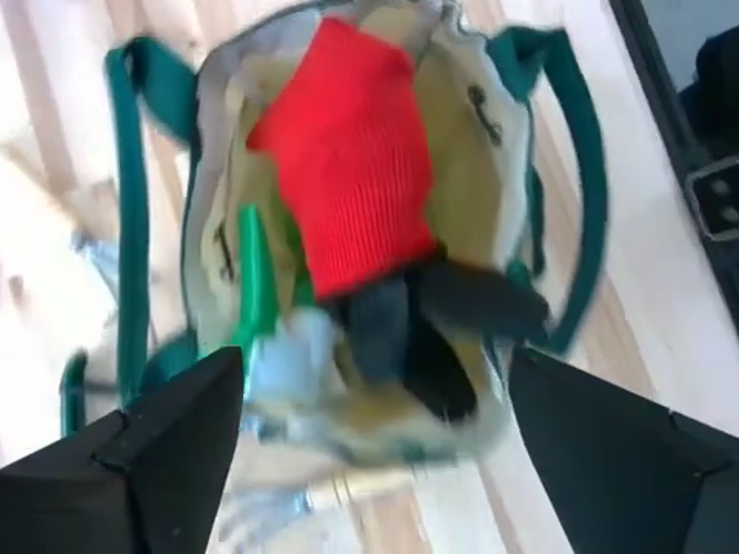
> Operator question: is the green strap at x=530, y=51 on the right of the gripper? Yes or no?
yes
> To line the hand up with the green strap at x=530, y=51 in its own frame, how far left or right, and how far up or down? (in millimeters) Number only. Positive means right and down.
63, -73
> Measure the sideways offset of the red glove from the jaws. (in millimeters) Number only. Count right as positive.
-9
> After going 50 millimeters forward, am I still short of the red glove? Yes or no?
yes
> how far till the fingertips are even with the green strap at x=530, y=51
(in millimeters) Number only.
108
